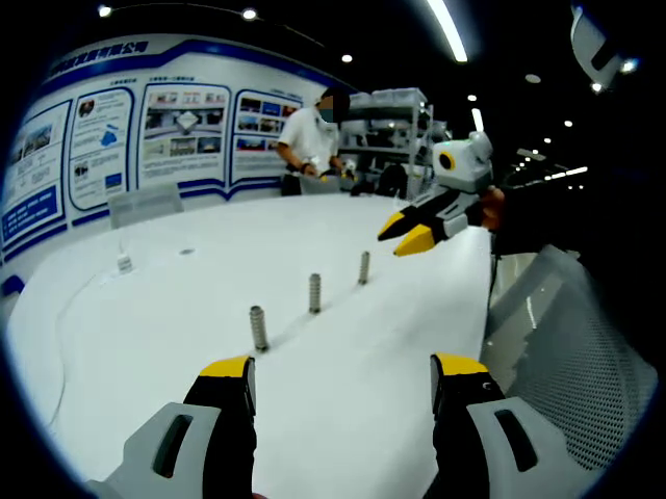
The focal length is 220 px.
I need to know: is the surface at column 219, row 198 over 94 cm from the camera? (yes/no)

yes

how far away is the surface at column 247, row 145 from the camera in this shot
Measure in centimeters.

215

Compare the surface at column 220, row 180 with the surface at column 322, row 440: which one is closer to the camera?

surface at column 322, row 440

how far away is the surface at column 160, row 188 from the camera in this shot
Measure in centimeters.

84

